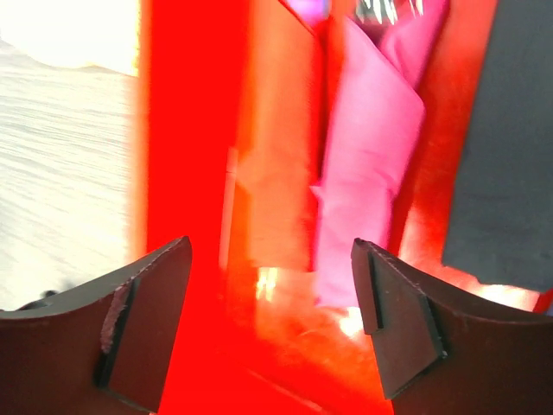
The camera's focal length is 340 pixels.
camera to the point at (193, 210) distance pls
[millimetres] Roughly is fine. Around 239 mm.
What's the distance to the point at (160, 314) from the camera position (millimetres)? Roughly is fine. Around 112 mm.
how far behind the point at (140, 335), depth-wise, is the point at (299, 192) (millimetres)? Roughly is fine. Around 118 mm.
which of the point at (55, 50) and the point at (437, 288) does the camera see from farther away The point at (55, 50).
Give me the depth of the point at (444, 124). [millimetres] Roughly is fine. Around 179 mm.
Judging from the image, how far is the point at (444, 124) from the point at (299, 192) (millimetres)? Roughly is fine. Around 90 mm.
